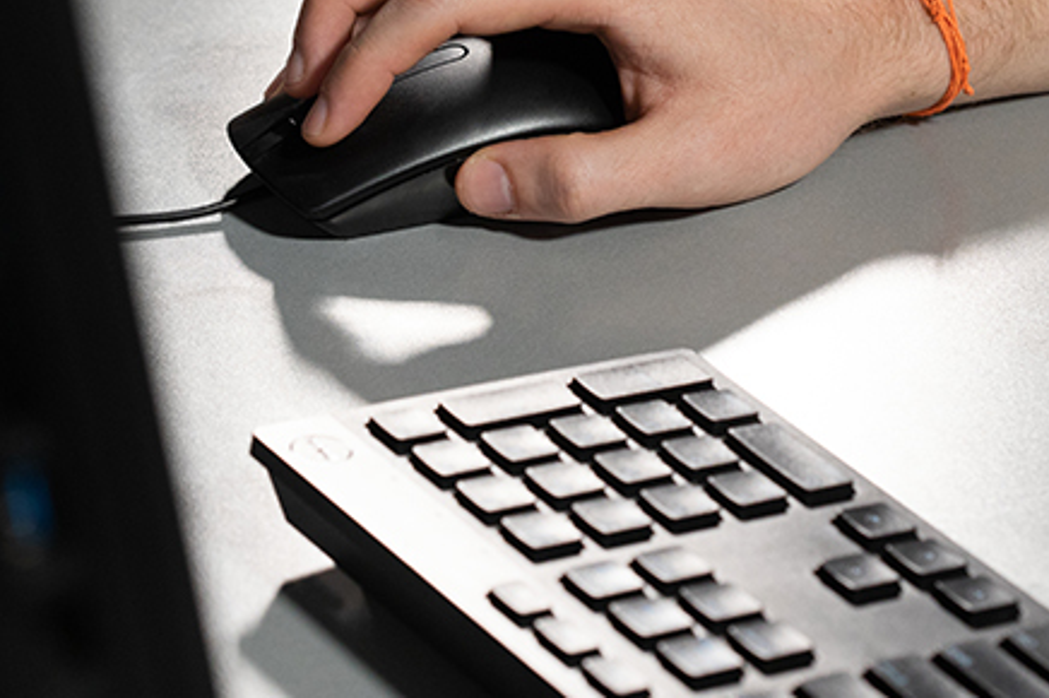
| closer: the black computer mouse or the keyboard key at (508, 405) | keyboard key |
| the keyboard key at (508, 405) len (cm) | 3 |
| depth of the bracelet at (937, 15) (cm) | 77 |
